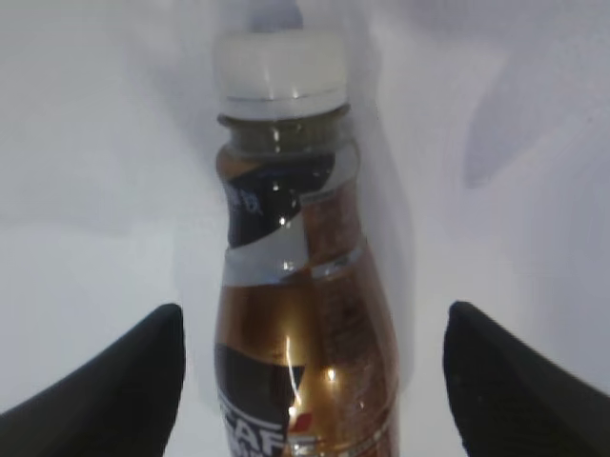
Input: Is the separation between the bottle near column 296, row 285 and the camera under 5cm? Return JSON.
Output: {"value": false}
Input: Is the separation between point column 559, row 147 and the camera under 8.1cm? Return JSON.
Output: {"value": false}
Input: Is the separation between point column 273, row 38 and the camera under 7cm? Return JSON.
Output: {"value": false}
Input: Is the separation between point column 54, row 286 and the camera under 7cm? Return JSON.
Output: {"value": false}
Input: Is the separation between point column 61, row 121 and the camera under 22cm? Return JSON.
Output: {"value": true}
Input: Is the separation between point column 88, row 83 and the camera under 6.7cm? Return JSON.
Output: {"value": false}
